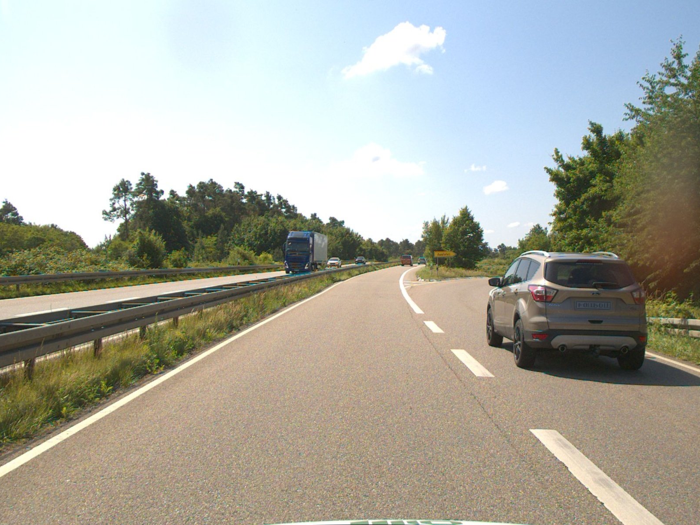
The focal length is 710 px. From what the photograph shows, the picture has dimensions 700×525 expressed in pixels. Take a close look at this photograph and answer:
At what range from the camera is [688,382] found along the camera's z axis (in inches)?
368

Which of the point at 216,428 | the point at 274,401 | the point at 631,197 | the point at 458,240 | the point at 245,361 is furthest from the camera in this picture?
the point at 458,240

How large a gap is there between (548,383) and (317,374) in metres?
3.06

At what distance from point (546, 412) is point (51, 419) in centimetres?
483

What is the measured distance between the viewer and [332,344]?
13122 millimetres

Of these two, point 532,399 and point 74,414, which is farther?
point 532,399

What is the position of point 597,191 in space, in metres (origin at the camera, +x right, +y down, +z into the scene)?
(11.02, -2.98, 31.10)

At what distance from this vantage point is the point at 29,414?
651cm

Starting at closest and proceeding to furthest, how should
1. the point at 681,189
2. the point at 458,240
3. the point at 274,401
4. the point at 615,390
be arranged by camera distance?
the point at 274,401 → the point at 615,390 → the point at 681,189 → the point at 458,240

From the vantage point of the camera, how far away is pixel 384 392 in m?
8.34

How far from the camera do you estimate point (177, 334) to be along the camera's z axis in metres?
12.8

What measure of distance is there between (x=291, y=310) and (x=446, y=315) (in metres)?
4.63

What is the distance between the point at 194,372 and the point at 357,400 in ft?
9.77

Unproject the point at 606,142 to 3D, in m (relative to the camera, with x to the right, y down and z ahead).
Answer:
(11.93, -5.33, 32.55)

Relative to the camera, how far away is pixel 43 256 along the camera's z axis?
3265 cm

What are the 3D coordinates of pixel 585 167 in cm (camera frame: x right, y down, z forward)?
(1096, -420, 3262)

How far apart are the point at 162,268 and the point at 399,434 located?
41057 mm

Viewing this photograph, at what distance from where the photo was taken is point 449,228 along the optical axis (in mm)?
74546

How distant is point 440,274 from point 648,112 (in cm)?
3206

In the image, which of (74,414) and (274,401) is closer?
(74,414)

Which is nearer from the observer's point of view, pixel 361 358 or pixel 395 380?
pixel 395 380

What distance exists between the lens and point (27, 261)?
31.0m

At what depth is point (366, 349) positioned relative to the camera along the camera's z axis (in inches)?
484
